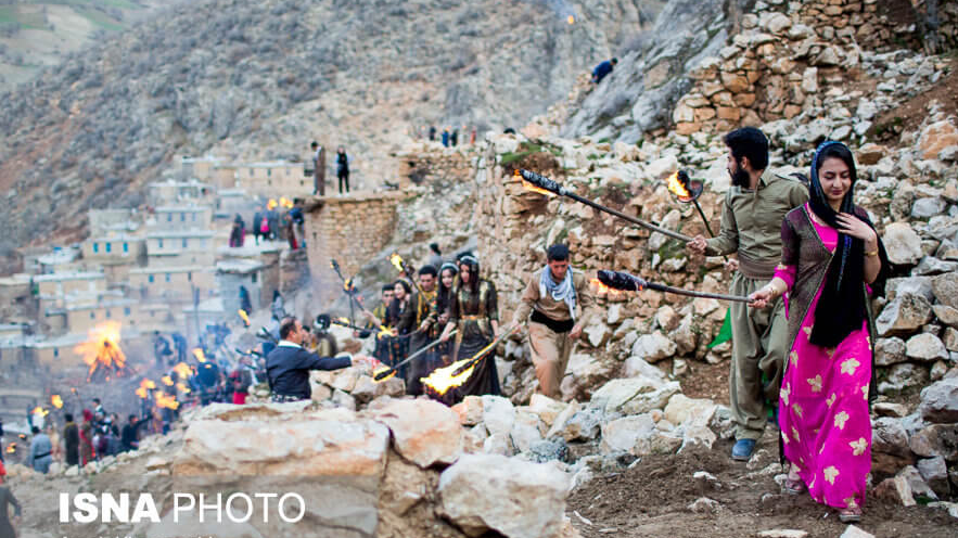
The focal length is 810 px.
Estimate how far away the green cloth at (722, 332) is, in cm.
543.4
